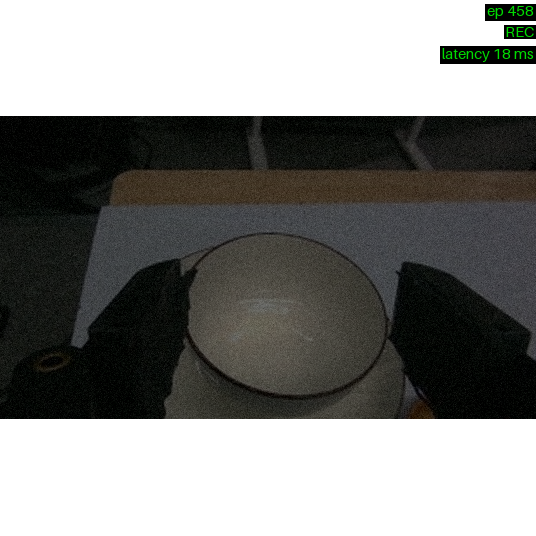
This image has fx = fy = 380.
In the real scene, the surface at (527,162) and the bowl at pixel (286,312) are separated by 209.4 cm, point to point.
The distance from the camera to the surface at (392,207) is 41.3 cm.
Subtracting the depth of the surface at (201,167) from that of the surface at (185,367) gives -127.6 cm.
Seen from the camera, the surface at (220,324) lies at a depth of 25.2 cm.
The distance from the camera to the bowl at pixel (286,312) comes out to 26.3 cm.
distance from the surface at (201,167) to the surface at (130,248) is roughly 126.7 cm
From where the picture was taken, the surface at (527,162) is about 186.6 cm away.
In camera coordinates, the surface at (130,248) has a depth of 32.5 cm.
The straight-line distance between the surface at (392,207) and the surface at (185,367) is 28.2 cm.
